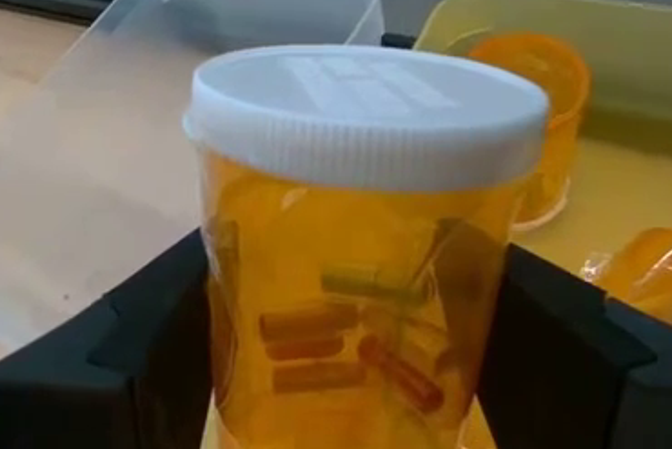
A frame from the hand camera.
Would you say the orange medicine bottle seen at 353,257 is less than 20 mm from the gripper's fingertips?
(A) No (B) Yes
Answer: (A)
